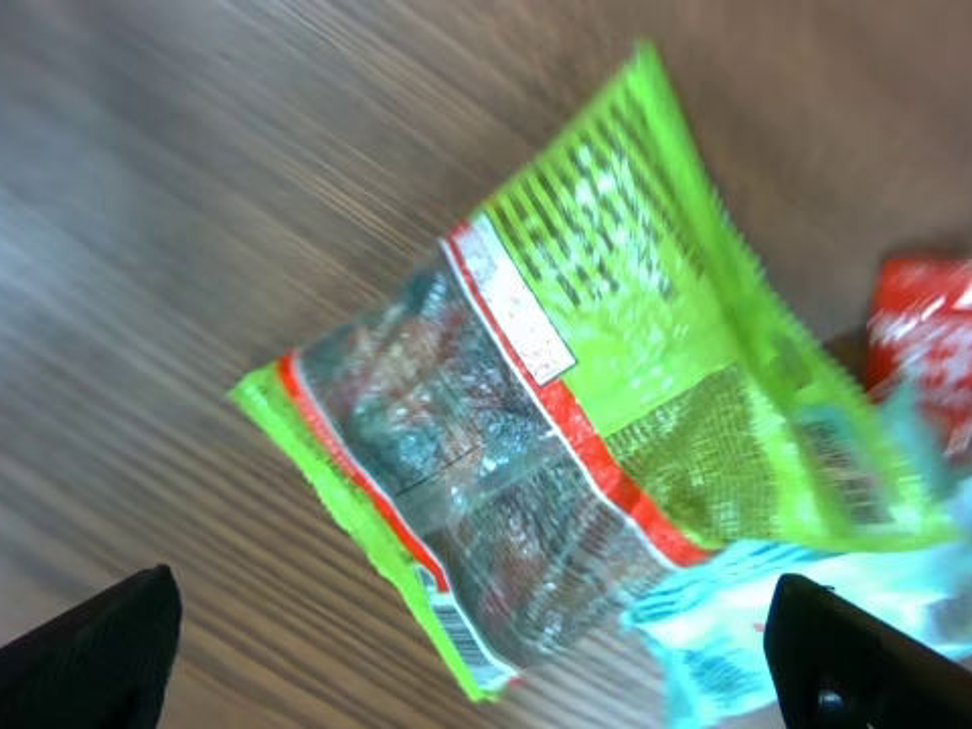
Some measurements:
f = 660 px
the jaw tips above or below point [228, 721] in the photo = Above
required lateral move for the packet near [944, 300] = Right
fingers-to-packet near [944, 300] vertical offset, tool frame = 0.9cm up
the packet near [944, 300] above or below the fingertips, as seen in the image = Above
